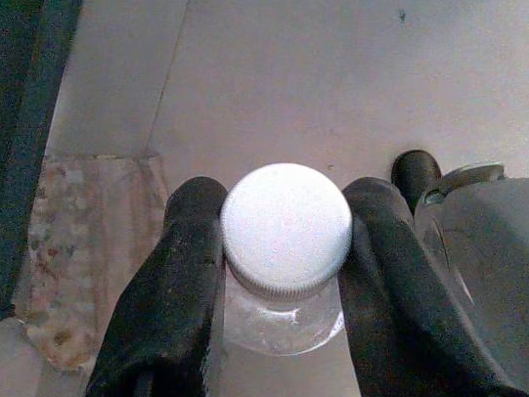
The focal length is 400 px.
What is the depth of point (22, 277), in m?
0.81
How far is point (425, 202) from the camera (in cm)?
31.5
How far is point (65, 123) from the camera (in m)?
0.74
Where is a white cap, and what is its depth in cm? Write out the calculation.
Pixel: (285, 214)
Endpoints: (286, 163), (286, 300)
Span in pixels = 300 - 163 = 137 px
Real span ≈ 2.9 cm
Depth = focal length * real span / span in pixels = 400 * 2.9 / 137 = 8.5 cm
